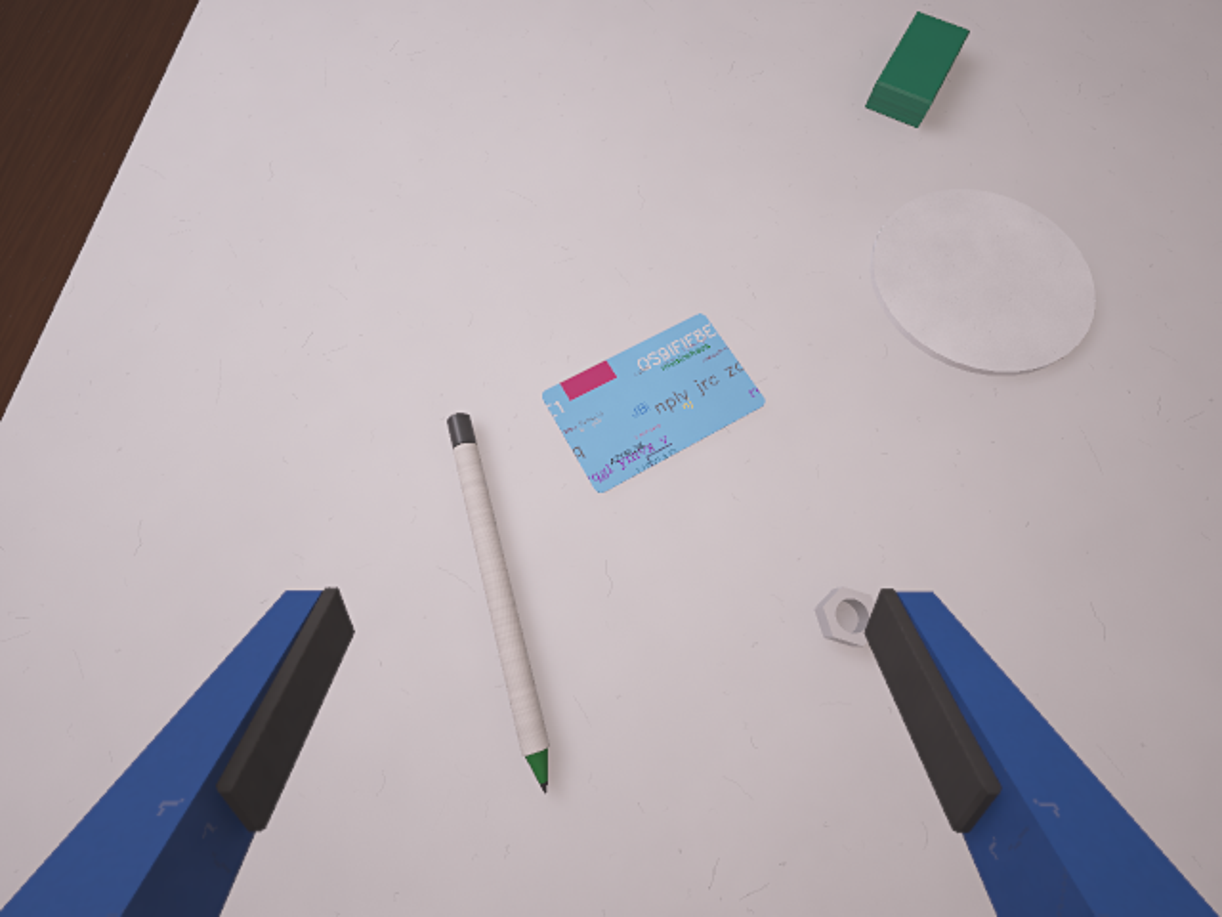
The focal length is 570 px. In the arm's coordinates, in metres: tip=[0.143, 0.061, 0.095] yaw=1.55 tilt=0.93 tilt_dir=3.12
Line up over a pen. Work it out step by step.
Pen: pixel (501, 598)
Where the gripper would land if lowered straight down: (609, 638)
Gap right in the picture ≈ -0.040 m
Gap up in the picture ≈ 0.014 m
Picture right, in the arm's axes = (cos(yaw), sin(yaw)) = (cos(1.55), sin(1.55)) = (0.021, 1.000)
Picture up, in the arm's axes = (-sin(yaw), cos(yaw)) = (-1.000, 0.021)
Move = gap right * picture right + gap up * picture up = -0.040 * (0.021, 1.000) + 0.014 * (-1.000, 0.021) = (-0.015, -0.040) m
New position = tip + move = (0.143, 0.061) + (-0.015, -0.040) = (0.128, 0.021) m
Length of the move = sqrt((-0.015)^2 + (-0.040)^2) = 0.043 m
Lined up before the move (within 0.02 m)? 0.043 >= 0.02, so no
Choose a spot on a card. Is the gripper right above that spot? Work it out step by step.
Card: pixel (652, 402)
Where the gripper would land if lowered straight down: (609, 638)
Gap right in the picture ≈ 0.019 m
Gap up in the picture ≈ 0.099 m
Picture right, in the arm's axes = (cos(yaw), sin(yaw)) = (cos(1.55), sin(1.55)) = (0.021, 1.000)
Picture up, in the arm's axes = (-sin(yaw), cos(yaw)) = (-1.000, 0.021)
Move = gap right * picture right + gap up * picture up = 0.019 * (0.021, 1.000) + 0.099 * (-1.000, 0.021) = (-0.099, 0.021) m
New position = tip + move = (0.143, 0.061) + (-0.099, 0.021) = (0.044, 0.082) m
Length of the move = sqrt((-0.099)^2 + 0.021^2) = 0.101 m
Lined up (within 0.02 m)? 0.101 >= 0.02, so no
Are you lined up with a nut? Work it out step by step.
Nut: pixel (829, 616)
Where the gripper would land if lowered straight down: (609, 638)
Gap right in the picture ≈ 0.083 m
Gap up in the picture ≈ 0.008 m
Picture right, in the arm's axes = (cos(yaw), sin(yaw)) = (cos(1.55), sin(1.55)) = (0.021, 1.000)
Picture up, in the arm's axes = (-sin(yaw), cos(yaw)) = (-1.000, 0.021)
Move = gap right * picture right + gap up * picture up = 0.083 * (0.021, 1.000) + 0.008 * (-1.000, 0.021) = (-0.006, 0.083) m
New position = tip + move = (0.143, 0.061) + (-0.006, 0.083) = (0.137, 0.144) m
Length of the move = sqrt((-0.006)^2 + 0.083^2) = 0.083 m
Lined up (within 0.02 m)? 0.083 >= 0.02, so no
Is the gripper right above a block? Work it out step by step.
Block: pixel (917, 69)
Where the gripper would land if lowered straight down: (609, 638)
Gap right in the picture ≈ 0.161 m
Gap up in the picture ≈ 0.283 m
Picture right, in the arm's axes = (cos(yaw), sin(yaw)) = (cos(1.55), sin(1.55)) = (0.021, 1.000)
Picture up, in the arm's axes = (-sin(yaw), cos(yaw)) = (-1.000, 0.021)
Move = gap right * picture right + gap up * picture up = 0.161 * (0.021, 1.000) + 0.283 * (-1.000, 0.021) = (-0.280, 0.167) m
New position = tip + move = (0.143, 0.061) + (-0.280, 0.167) = (-0.137, 0.228) m
Length of the move = sqrt((-0.280)^2 + 0.167^2) = 0.326 m
Lined up (within 0.02 m)? 0.326 >= 0.02, so no
